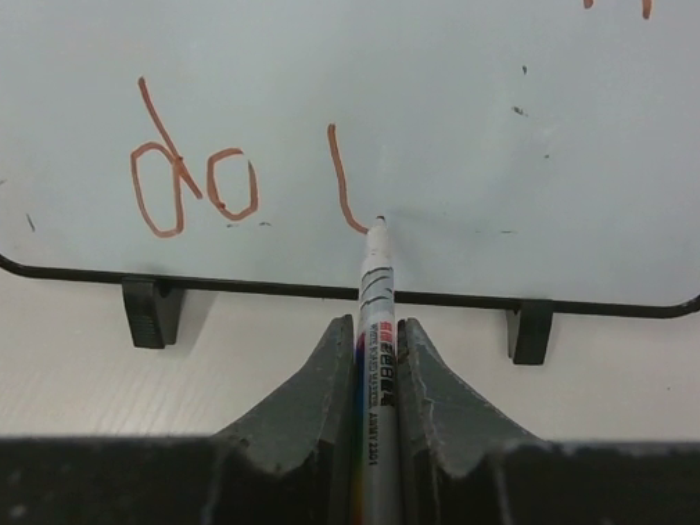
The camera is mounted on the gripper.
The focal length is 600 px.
Operator: How far off is the spot at <280, 187> from whoever took this picture (millimetres)? A rough figure will do. Just the number.
Robot: 225
Operator: Between the grey marker at <376, 288> and the spot at <588, 58>, how far is it (millimetres)? A rough figure will do. Just the number. It may not be in the frame, in which case answer 'N/A'.
Robot: 103
